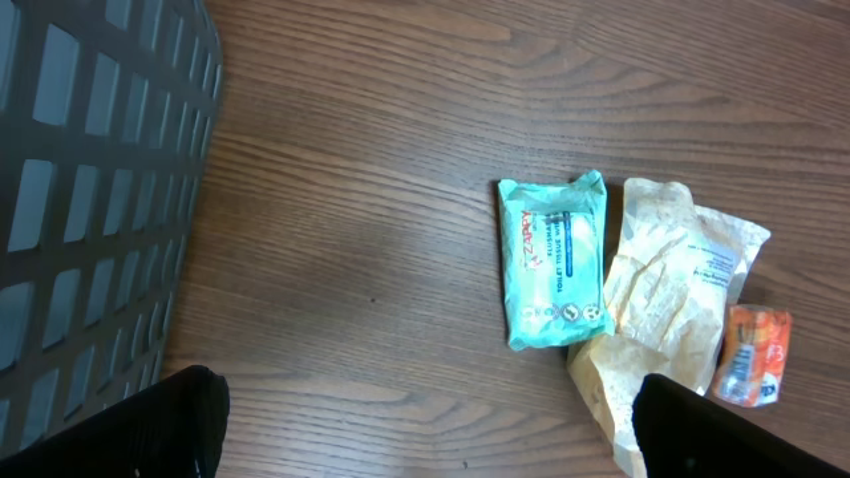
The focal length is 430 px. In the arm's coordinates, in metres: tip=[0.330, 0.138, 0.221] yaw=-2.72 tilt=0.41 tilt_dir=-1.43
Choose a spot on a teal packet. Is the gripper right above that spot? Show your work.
Teal packet: pixel (553, 213)
Where the gripper would land: (389, 265)
Error right in the picture ≈ 0.114 m
Error up in the picture ≈ 0.040 m
Picture right, in the arm's axes = (cos(yaw), sin(yaw)) = (cos(-2.72), sin(-2.72)) = (-0.912, -0.409)
Picture up, in the arm's axes = (-sin(yaw), cos(yaw)) = (0.409, -0.912)
Move = error right · picture right + error up · picture up = 0.114 · (-0.912, -0.409) + 0.040 · (0.409, -0.912) = (-0.088, -0.083) m
New position = tip + move = (0.330, 0.138) + (-0.088, -0.083) = (0.242, 0.055) m
Distance to move = √((-0.088)² + (-0.083)²) = 0.121 m
Lined up (within 0.02 m)? 0.121 ≥ 0.02, so no
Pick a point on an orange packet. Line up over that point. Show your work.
Orange packet: pixel (748, 377)
Where the gripper would land: (389, 265)
Error right in the picture ≈ 0.262 m
Error up in the picture ≈ -0.081 m
Picture right, in the arm's axes = (cos(yaw), sin(yaw)) = (cos(-2.72), sin(-2.72)) = (-0.912, -0.409)
Picture up, in the arm's axes = (-sin(yaw), cos(yaw)) = (0.409, -0.912)
Move = error right · picture right + error up · picture up = 0.262 · (-0.912, -0.409) + (-0.081) · (0.409, -0.912) = (-0.272, -0.033) m
New position = tip + move = (0.330, 0.138) + (-0.272, -0.033) = (0.058, 0.105) m
Distance to move = √((-0.272)² + (-0.033)²) = 0.274 m
Already lined up (within 0.02 m)? 0.274 ≥ 0.02, so no
